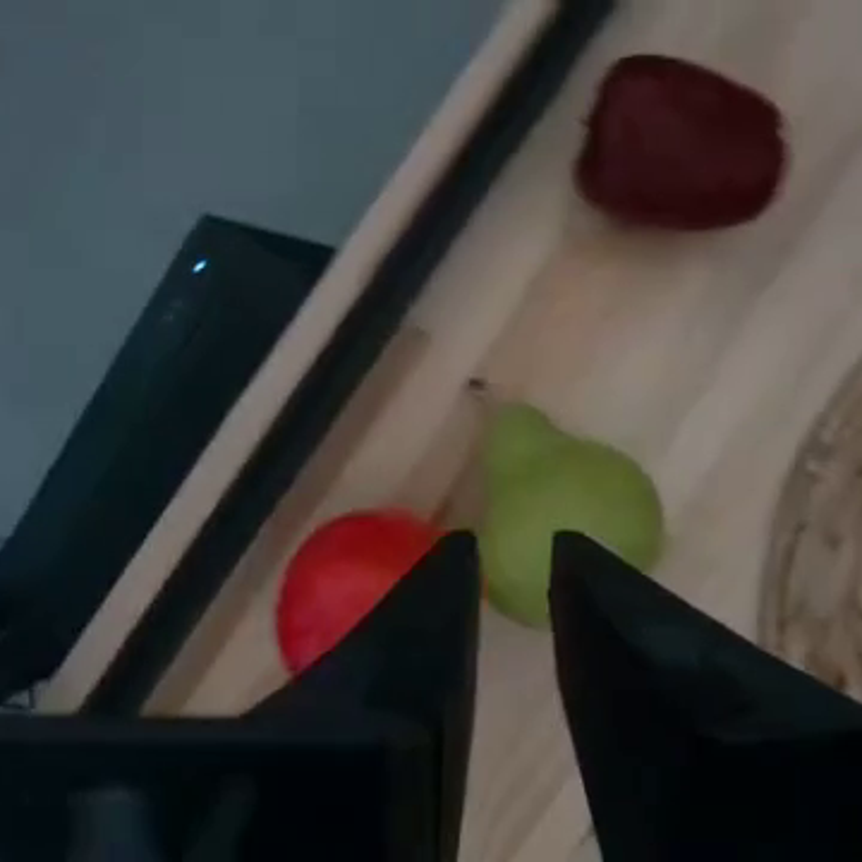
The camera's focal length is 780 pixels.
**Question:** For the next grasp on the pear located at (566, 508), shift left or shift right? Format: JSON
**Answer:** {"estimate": "right"}

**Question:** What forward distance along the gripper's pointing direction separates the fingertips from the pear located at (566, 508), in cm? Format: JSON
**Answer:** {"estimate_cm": 16.4}

